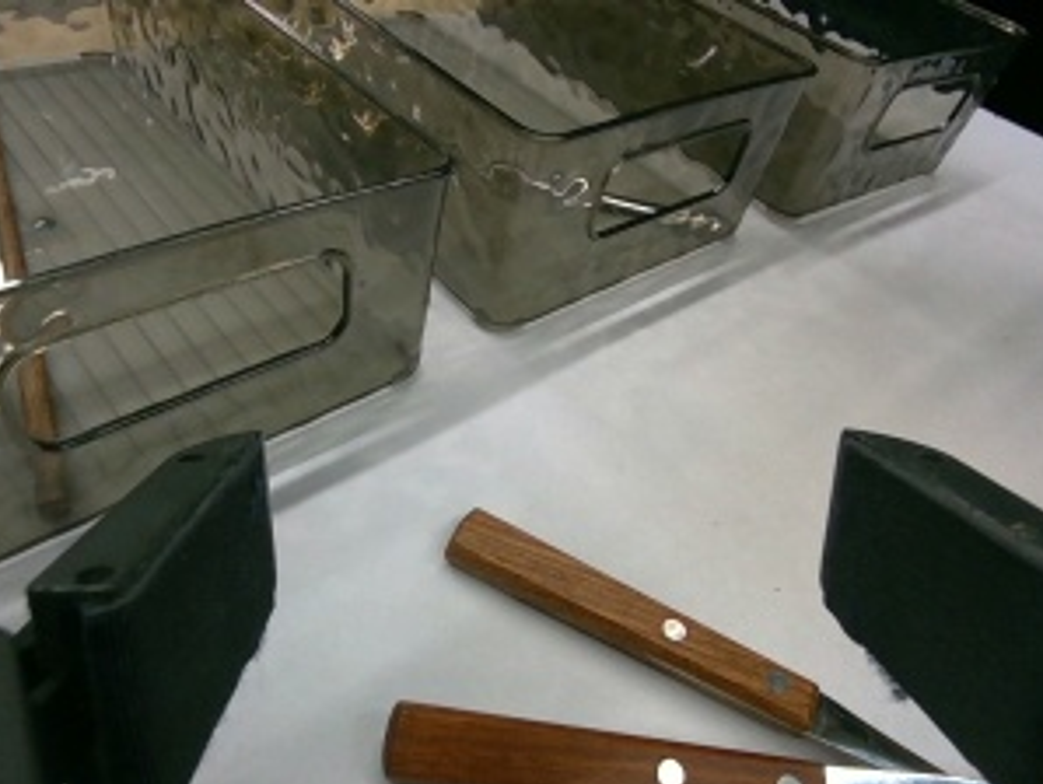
The knife handle at 498,551 — real length in inches? Digits only. Answer: 3.8
What does the knife handle at 498,551 measure across in inches? Digits only. Answer: 0.6
